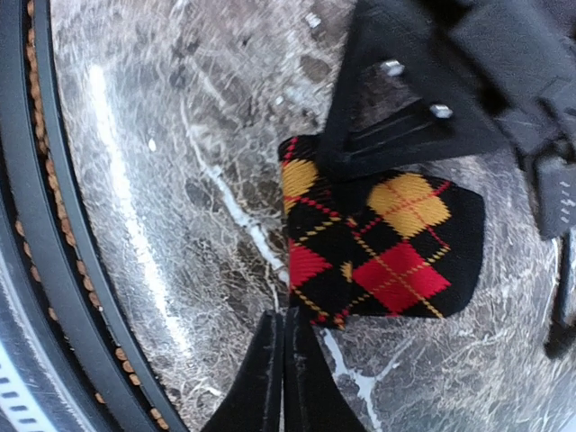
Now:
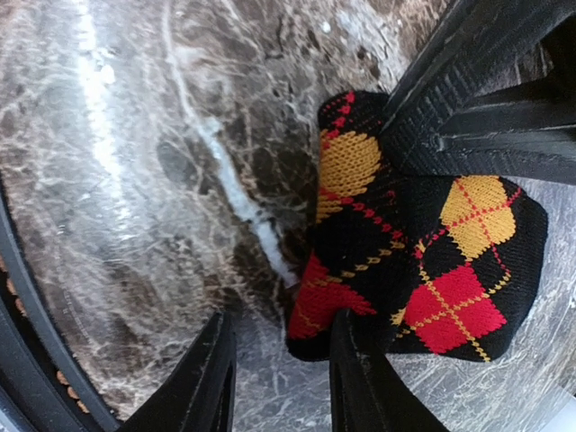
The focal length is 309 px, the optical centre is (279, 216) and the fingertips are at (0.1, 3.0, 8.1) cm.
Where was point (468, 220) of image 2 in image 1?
[399, 210]
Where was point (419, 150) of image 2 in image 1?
[335, 165]
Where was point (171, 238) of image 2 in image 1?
[197, 240]
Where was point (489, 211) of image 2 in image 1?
[417, 201]
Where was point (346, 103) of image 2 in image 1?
[292, 143]
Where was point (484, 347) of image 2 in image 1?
[435, 305]
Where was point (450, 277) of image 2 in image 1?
[392, 252]
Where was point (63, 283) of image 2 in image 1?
[127, 275]
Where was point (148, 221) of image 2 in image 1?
[183, 231]
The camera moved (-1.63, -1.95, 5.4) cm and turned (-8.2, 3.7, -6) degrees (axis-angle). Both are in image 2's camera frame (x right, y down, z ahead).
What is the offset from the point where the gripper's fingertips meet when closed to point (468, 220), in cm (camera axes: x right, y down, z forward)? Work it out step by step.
Same point in image 1: (399, 210)
Lens distortion: too large to triangulate
Depth: about 9.8 cm
Right of the camera: about 6.9 cm
Down from the camera: about 0.1 cm
Offset = (right, down, depth) - fingertips = (6.9, 0.1, 9.8) - (0.1, 3.0, 8.1) = (6.8, -2.9, 1.7) cm
If I closed now, would that point be between the fingertips? no
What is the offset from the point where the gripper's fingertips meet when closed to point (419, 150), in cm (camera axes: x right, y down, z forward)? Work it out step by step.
Same point in image 1: (335, 165)
Lens distortion: too large to triangulate
Depth: about 7.4 cm
Right of the camera: about 3.7 cm
Down from the camera: about -1.7 cm
Offset = (right, down, depth) - fingertips = (3.7, -1.7, 7.4) - (0.1, 3.0, 8.1) = (3.6, -4.7, -0.7) cm
If I closed now, would that point be between the fingertips? no
